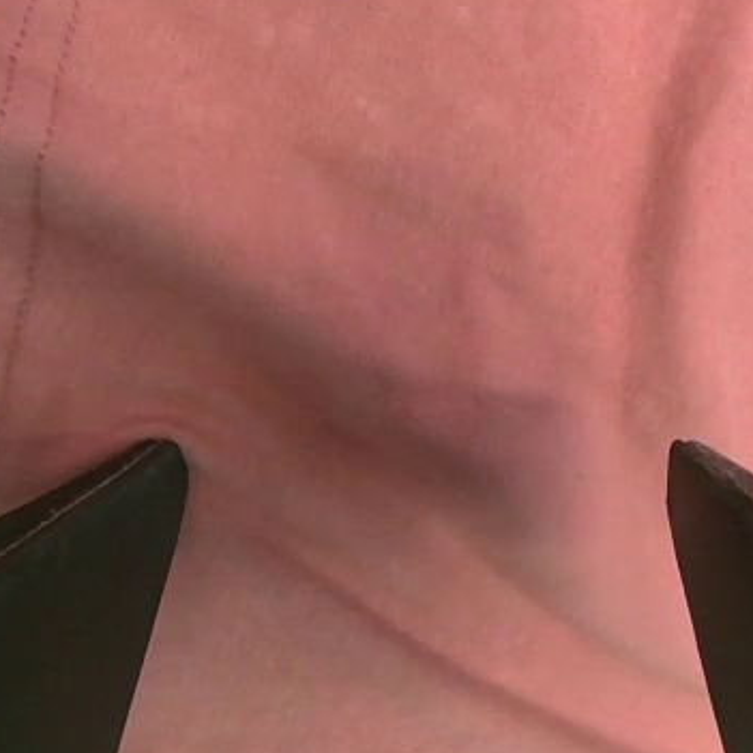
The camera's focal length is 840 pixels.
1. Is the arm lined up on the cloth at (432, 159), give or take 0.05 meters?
Yep.
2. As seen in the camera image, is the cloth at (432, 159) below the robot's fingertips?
Nope.
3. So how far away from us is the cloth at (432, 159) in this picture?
Approx. 0.153 meters.
